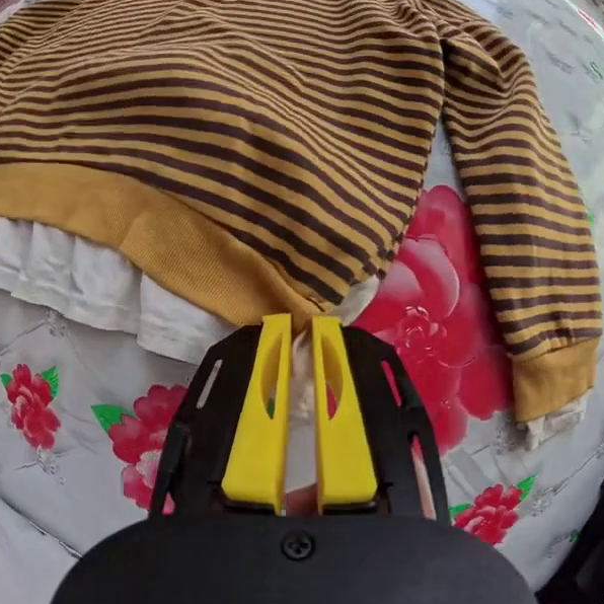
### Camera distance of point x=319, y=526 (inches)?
~1.7 inches

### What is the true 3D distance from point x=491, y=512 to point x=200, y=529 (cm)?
~26.6 centimetres

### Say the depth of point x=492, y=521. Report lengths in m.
~0.172 metres

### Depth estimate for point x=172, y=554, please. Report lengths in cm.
~3.6 centimetres

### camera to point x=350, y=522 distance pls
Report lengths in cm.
~4.4 centimetres

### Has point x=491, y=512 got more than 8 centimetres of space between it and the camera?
yes

